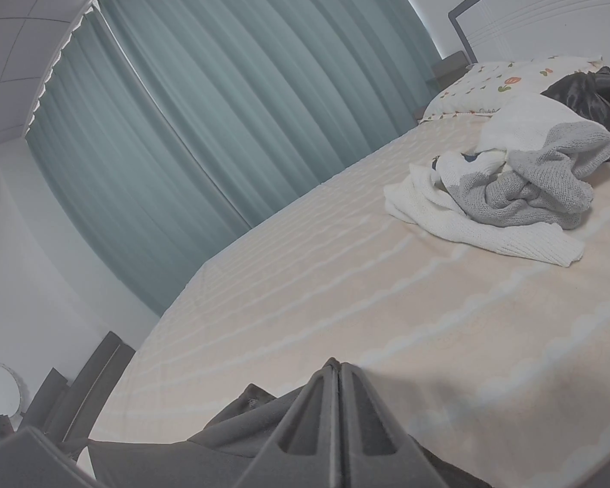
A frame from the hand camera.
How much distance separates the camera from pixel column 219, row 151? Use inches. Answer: 56.1
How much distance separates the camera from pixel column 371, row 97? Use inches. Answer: 47.9
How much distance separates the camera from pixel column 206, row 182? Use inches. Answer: 60.4
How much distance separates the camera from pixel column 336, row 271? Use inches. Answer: 14.5
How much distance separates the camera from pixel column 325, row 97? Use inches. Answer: 48.8
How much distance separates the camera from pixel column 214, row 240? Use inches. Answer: 68.6
